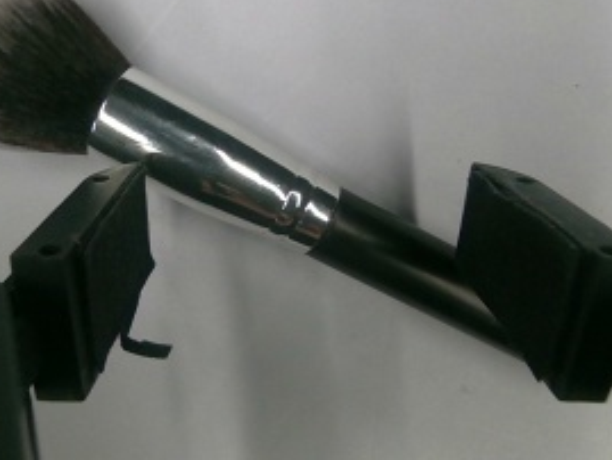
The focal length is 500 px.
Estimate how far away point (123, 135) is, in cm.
9.0
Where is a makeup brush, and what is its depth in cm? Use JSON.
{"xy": [46, 89], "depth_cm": 9.6}
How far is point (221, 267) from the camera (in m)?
0.121
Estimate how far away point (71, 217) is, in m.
0.075
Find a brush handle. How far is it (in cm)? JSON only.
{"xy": [371, 247], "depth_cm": 10.0}
